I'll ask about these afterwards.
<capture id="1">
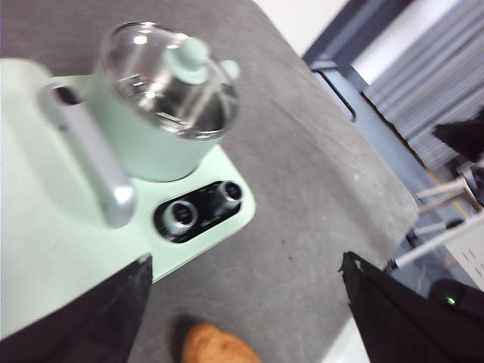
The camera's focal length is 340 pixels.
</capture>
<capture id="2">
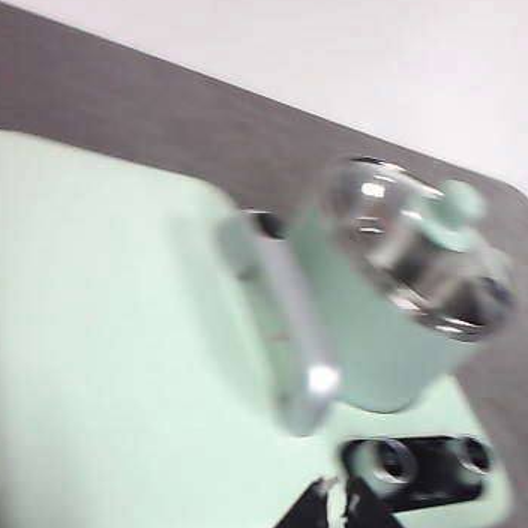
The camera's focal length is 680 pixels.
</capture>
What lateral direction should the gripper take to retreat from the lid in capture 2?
left
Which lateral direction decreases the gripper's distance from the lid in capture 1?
left
